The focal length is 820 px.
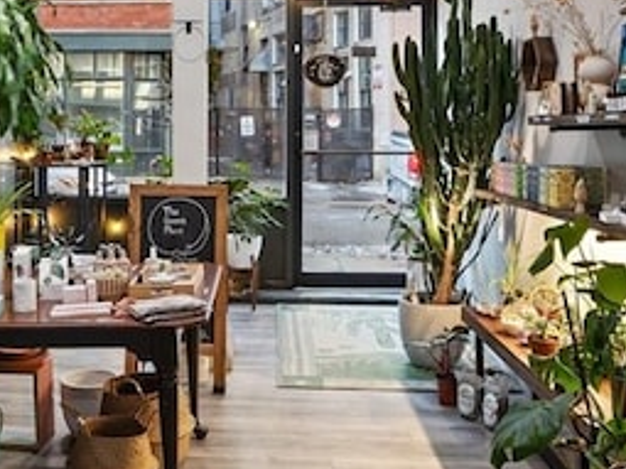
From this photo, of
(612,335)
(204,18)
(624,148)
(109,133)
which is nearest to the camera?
(612,335)

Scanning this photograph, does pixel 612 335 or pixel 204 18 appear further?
pixel 204 18

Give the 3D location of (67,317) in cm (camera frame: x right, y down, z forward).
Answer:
(-81, 27, 264)

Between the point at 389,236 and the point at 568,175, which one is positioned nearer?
the point at 568,175

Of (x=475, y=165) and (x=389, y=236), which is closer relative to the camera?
(x=475, y=165)

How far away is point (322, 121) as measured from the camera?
6.64 metres

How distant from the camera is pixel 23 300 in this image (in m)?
2.70

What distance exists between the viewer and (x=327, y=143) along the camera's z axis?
6682 millimetres

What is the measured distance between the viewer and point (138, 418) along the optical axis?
3094mm

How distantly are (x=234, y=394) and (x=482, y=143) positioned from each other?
1.91m

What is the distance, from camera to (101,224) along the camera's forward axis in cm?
652

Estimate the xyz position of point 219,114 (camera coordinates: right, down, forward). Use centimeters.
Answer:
(-79, -101, 674)

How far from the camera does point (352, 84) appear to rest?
6.64 metres

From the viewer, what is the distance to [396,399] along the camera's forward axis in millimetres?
4317

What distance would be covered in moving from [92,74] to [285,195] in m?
1.96

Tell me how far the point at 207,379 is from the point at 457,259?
5.13ft

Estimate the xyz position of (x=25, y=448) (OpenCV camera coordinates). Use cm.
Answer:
(-123, 90, 347)

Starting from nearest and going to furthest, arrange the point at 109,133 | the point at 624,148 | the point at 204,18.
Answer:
the point at 624,148 → the point at 204,18 → the point at 109,133

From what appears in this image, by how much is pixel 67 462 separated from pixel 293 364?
1.86 meters

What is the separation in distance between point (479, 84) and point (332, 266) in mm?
2720

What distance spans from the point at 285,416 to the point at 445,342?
0.91 meters

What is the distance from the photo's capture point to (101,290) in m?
2.89

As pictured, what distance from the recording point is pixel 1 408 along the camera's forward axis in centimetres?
390
